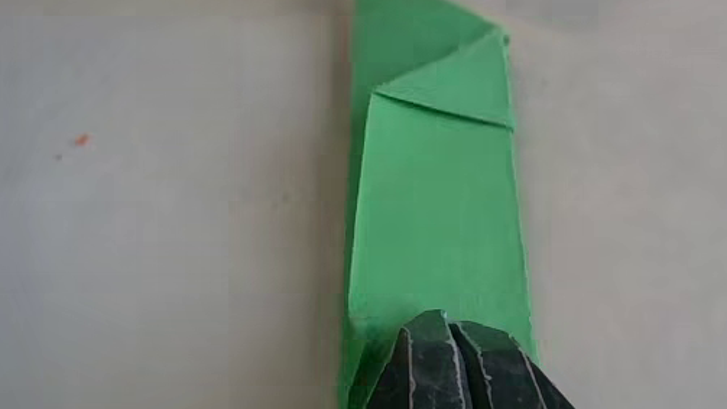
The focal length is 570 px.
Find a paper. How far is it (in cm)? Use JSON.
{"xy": [434, 237], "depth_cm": 11.6}
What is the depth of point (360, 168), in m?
0.129
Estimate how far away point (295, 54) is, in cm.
15.6
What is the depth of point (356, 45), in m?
0.147
